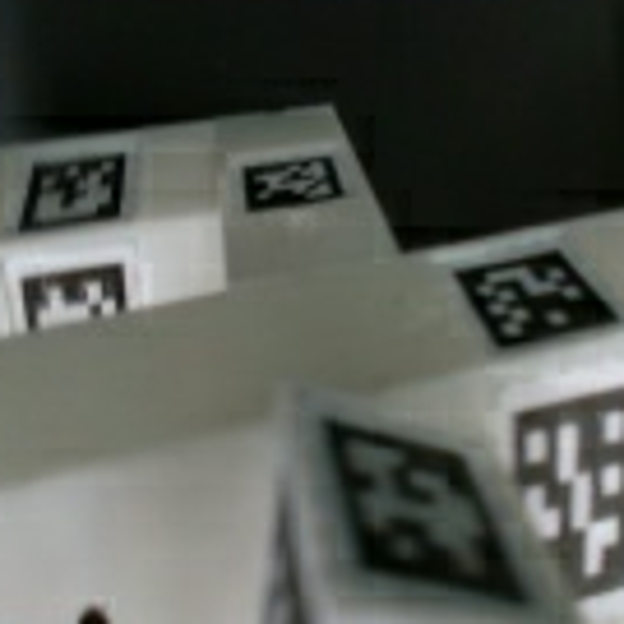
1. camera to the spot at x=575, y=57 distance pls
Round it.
approx. 0.18 metres
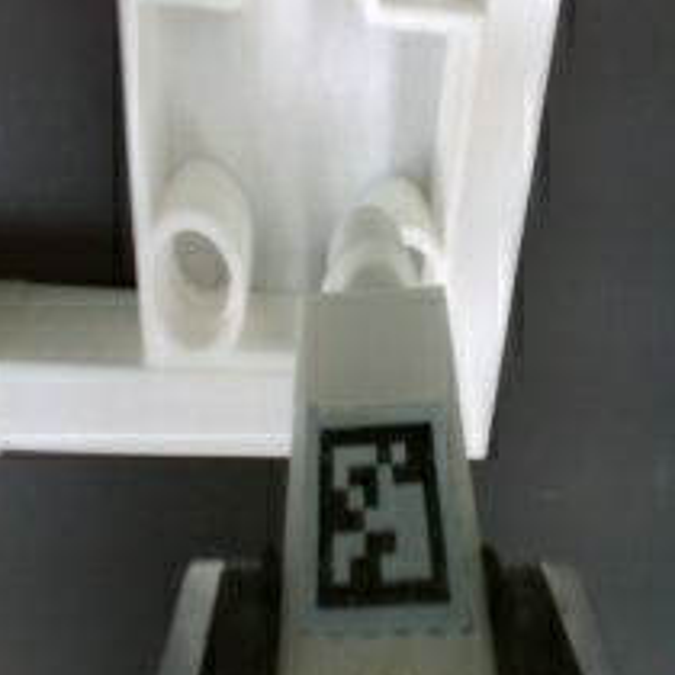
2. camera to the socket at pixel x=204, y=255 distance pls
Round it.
approx. 0.19 metres
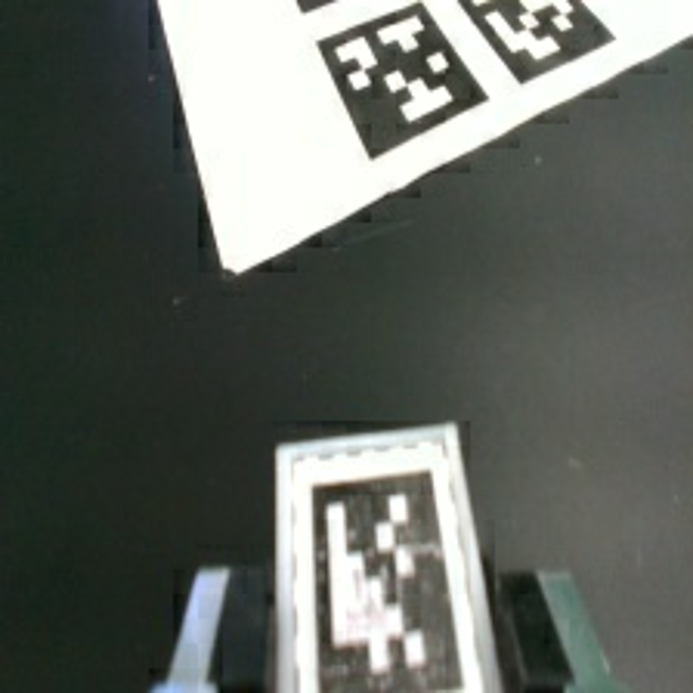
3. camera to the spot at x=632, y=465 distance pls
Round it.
approx. 0.12 metres
